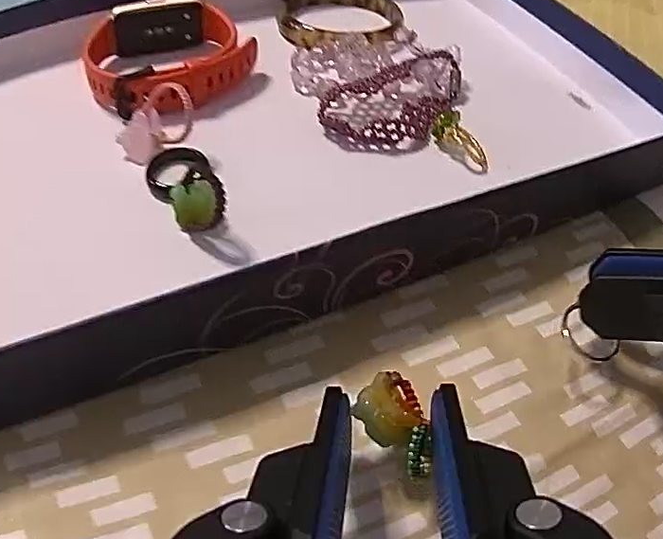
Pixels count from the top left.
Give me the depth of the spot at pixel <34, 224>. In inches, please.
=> 7.0
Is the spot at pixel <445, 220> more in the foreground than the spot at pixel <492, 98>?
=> Yes.
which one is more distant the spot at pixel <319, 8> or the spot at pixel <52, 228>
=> spot at pixel <319, 8>
